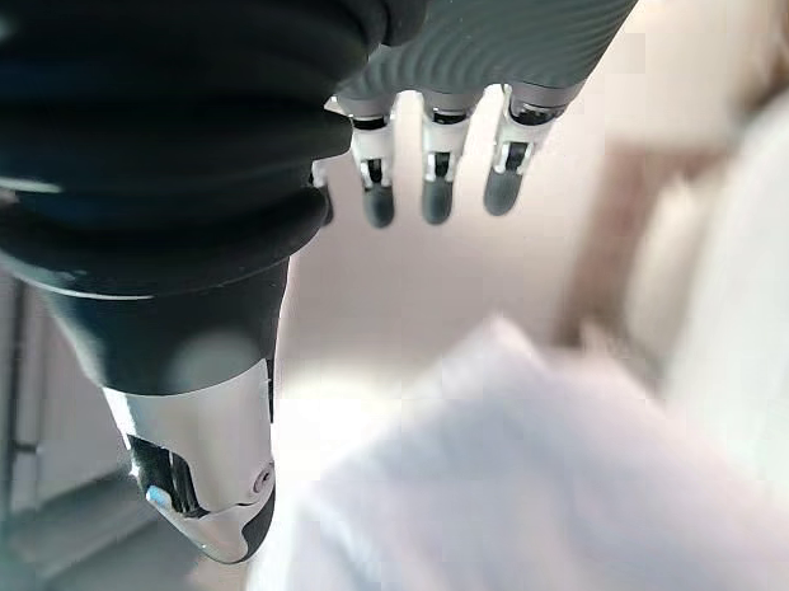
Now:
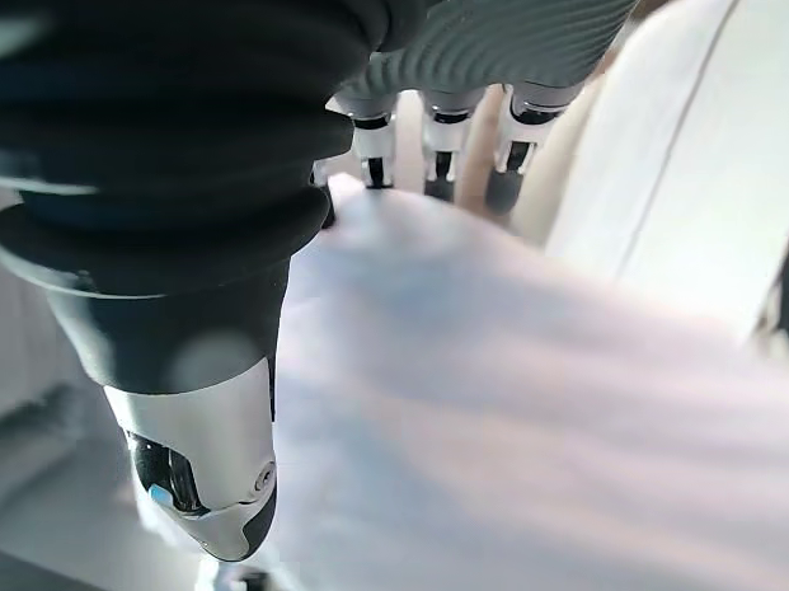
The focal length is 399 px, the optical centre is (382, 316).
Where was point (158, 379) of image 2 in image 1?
on the gripper
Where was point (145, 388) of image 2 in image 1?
on the gripper
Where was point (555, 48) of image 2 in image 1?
on the gripper
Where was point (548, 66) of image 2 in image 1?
on the gripper
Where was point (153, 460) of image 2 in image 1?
on the gripper
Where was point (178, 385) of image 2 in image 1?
on the gripper
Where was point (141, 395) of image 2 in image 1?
on the gripper
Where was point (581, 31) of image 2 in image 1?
on the gripper
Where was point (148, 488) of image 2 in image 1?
on the gripper
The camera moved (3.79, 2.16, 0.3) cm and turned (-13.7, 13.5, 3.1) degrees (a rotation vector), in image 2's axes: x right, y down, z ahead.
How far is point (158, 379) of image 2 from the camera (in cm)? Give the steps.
Same point in image 1: it moves with the camera, so can't triangulate
Estimated depth ≈ 7.5 cm
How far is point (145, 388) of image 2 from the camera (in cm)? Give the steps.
Same point in image 1: it moves with the camera, so can't triangulate
Estimated depth ≈ 7.7 cm
